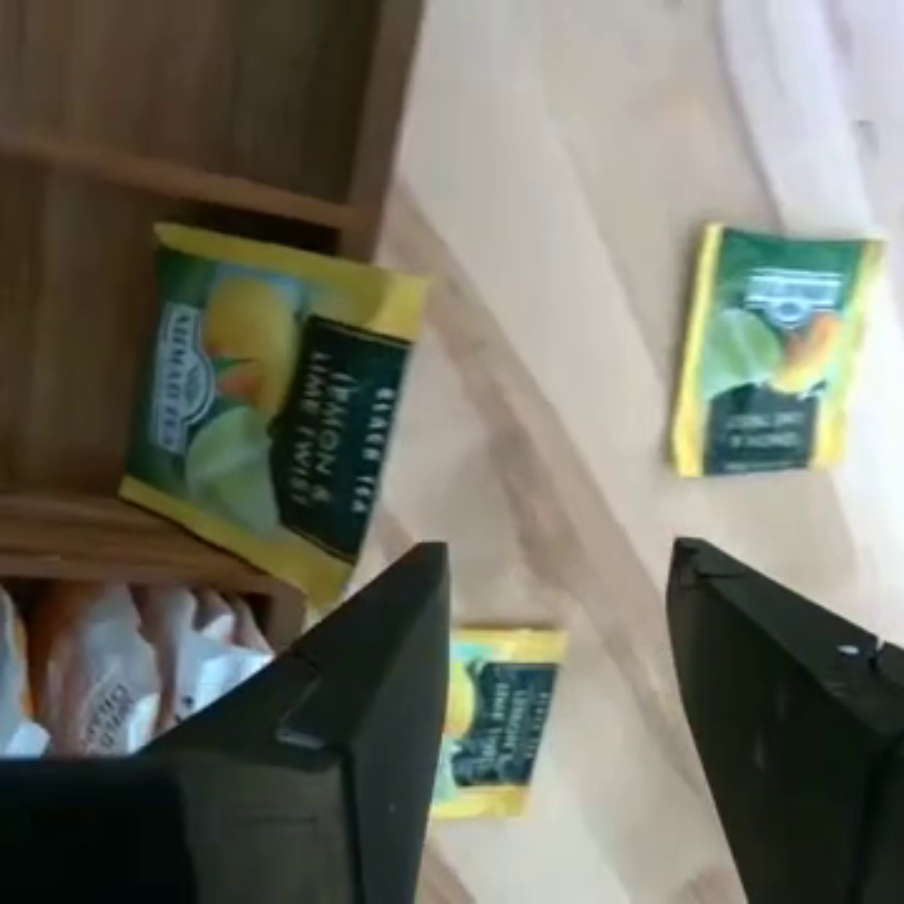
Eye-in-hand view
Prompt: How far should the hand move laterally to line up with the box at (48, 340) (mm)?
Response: 111 mm to the left.

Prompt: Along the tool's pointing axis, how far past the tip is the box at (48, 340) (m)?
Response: 0.083 m.

